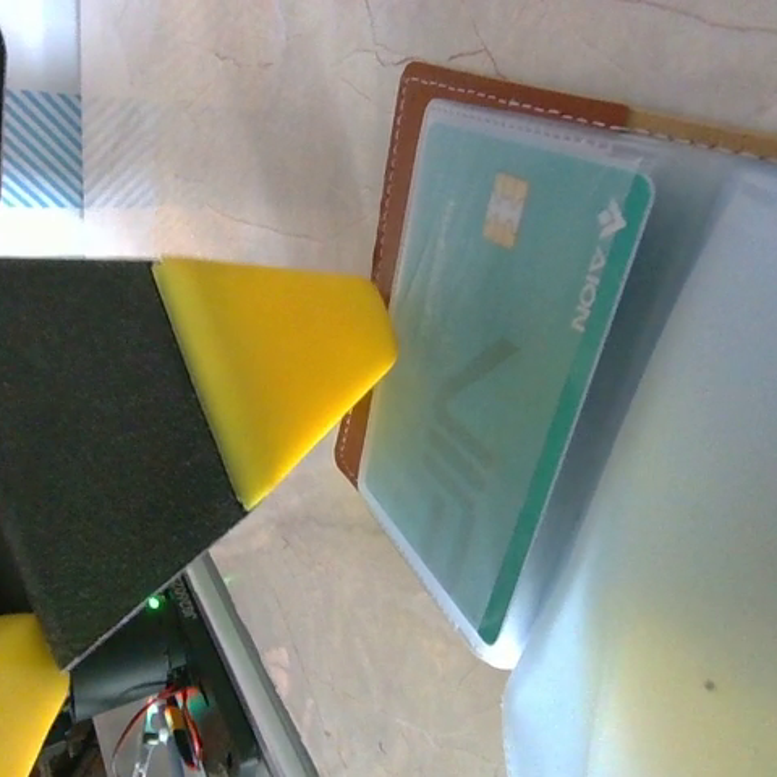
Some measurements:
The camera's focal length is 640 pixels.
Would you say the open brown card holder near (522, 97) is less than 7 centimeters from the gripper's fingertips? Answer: Nope.
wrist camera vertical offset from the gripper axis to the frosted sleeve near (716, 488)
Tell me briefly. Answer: The frosted sleeve near (716, 488) is 2.6 centimeters up.
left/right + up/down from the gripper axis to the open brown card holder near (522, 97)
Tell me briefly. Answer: Move 3.5 centimeters right and 7.0 centimeters up.
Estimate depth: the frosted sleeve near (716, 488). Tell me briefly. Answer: Estimated at 8.1 centimeters.
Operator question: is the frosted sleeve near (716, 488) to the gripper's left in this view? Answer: Nope.
